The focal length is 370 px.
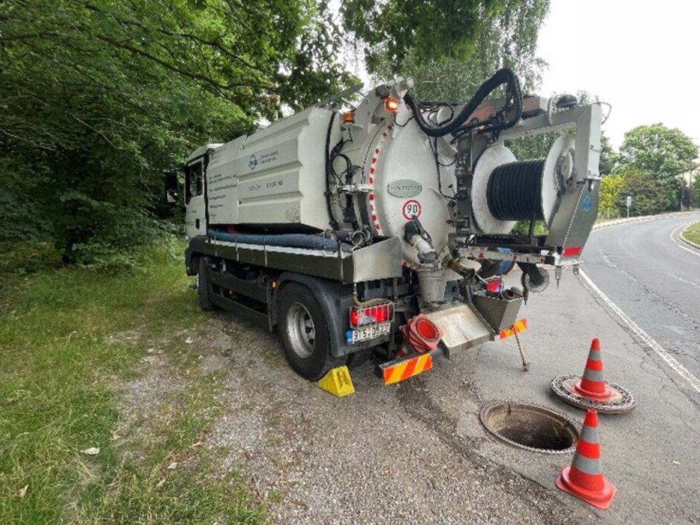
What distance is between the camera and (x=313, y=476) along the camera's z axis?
8.19 ft

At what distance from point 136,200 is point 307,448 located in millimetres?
8239

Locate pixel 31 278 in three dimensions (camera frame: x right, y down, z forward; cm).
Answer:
(-599, 30, 724)

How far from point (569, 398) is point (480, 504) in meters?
1.70

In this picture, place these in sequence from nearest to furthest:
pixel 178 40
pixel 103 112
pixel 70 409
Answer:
pixel 70 409
pixel 178 40
pixel 103 112

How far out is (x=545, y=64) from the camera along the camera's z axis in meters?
12.3

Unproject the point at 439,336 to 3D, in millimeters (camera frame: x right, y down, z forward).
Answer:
(818, 671, 3344)

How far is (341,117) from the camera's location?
385 centimetres

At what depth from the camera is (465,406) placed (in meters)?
3.39

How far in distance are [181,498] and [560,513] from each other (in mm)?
2252

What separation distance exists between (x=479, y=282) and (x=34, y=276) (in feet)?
27.2

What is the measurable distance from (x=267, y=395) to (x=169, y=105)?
15.1ft

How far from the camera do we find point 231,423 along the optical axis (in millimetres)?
3089

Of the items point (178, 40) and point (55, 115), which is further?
point (55, 115)

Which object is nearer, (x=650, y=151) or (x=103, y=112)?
(x=103, y=112)

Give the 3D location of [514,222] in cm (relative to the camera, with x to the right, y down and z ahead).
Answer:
(173, -42, 381)

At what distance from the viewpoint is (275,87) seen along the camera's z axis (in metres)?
6.49

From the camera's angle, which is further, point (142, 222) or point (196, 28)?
point (142, 222)

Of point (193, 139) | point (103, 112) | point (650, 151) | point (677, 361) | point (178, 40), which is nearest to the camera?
point (677, 361)

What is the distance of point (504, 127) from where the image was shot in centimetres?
330

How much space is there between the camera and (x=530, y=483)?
2.41 meters

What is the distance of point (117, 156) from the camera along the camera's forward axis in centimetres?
819

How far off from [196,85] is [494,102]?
515cm
